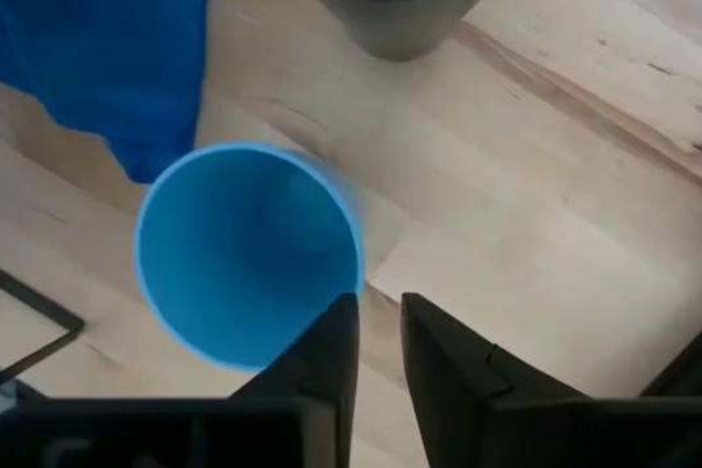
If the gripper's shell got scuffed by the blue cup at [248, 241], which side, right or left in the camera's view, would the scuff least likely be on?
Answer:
Right.
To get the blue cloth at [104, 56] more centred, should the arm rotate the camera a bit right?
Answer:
No.
